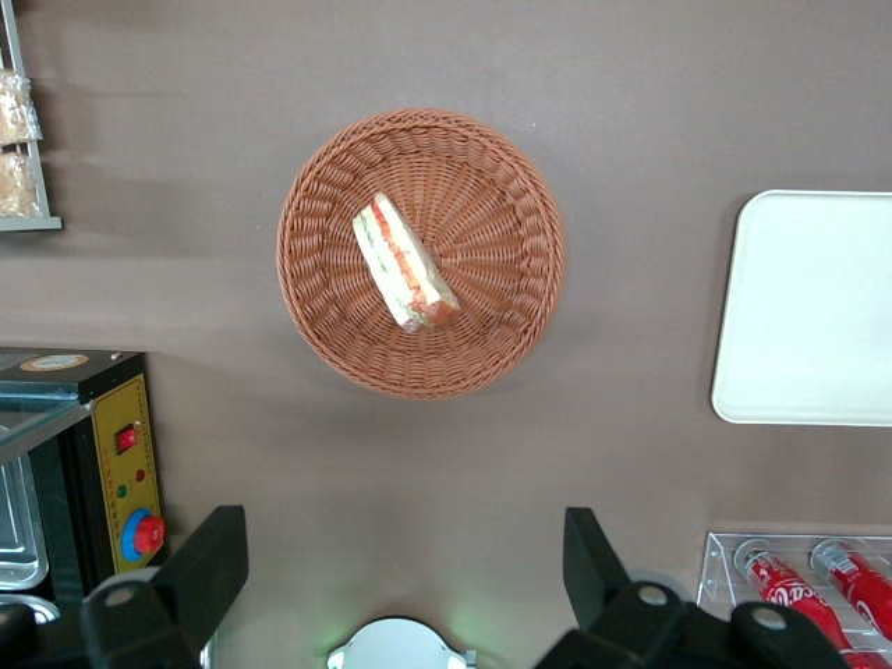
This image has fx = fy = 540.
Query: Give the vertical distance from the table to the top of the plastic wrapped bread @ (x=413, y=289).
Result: It reaches 12.7 centimeters.
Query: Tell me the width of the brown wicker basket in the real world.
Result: I'd estimate 29.2 centimeters.
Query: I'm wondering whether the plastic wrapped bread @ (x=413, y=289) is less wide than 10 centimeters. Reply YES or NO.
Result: YES
